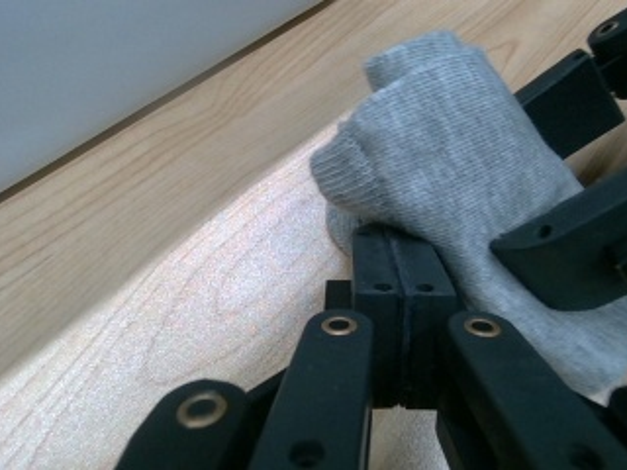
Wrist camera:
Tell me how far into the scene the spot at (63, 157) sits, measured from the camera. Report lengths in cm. Approx. 13.1 cm
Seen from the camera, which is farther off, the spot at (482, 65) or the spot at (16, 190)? The spot at (16, 190)
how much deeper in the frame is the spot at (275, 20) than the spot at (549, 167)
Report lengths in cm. Approx. 6.3 cm
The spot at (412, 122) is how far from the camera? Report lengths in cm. Approx. 8.2 cm
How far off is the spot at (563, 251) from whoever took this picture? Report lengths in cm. Approx. 7.6 cm
